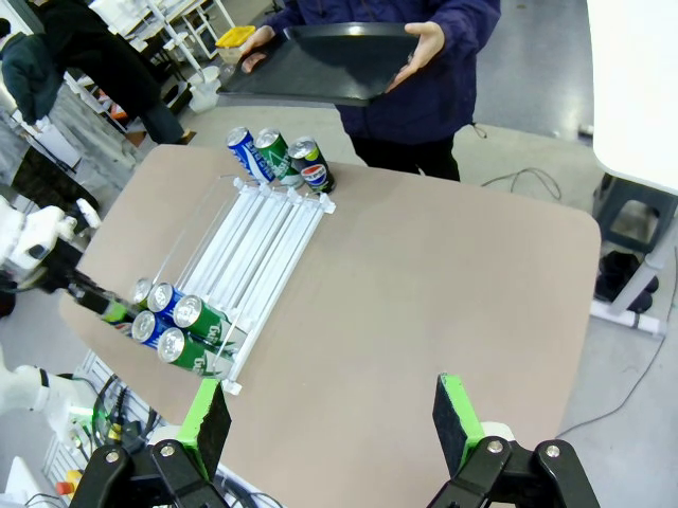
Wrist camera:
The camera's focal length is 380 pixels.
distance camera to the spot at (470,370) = 19.8 inches
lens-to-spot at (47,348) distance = 85.8 inches
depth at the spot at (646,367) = 42.3 inches
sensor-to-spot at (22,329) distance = 96.2 inches
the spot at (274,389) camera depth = 23.0 inches
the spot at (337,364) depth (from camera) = 22.5 inches
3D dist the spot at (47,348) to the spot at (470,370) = 113.4 inches
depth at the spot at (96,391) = 34.5 inches
